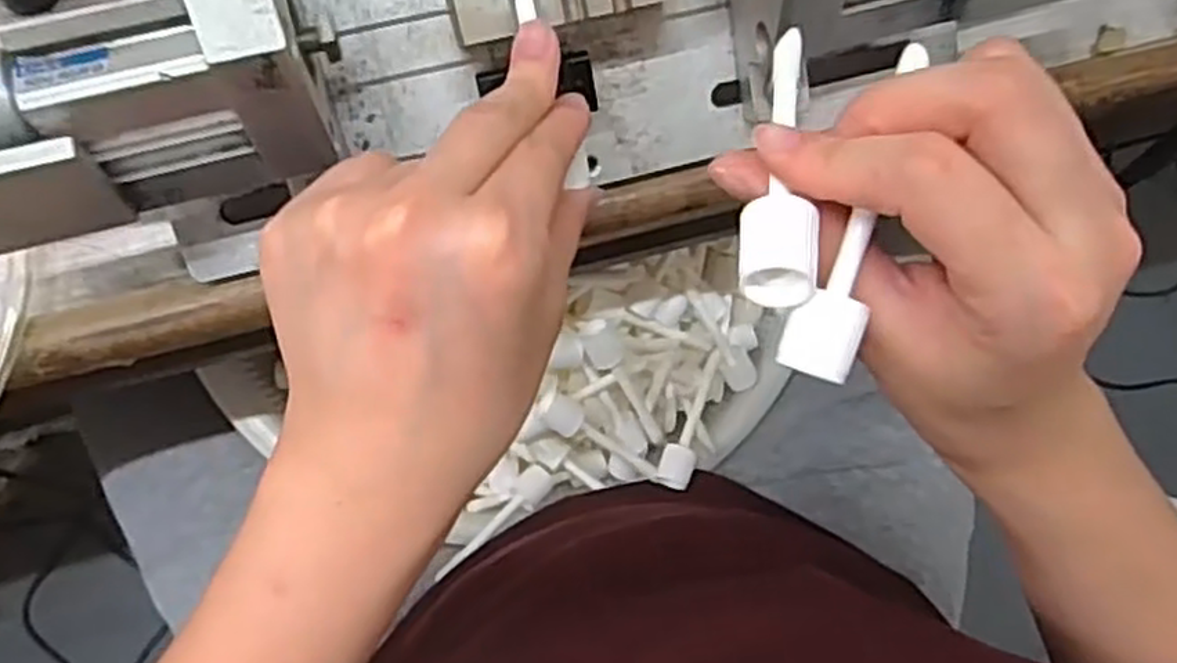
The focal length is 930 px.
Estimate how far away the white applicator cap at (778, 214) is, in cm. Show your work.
Edges: (786, 30), (786, 312)
Actual size: about 7.0 cm
Size in pixels = 312 - 30 = 282 px
Distance = focal length * actual size / size in pixels = 930 * 7.0 / 282 = 23.1 cm
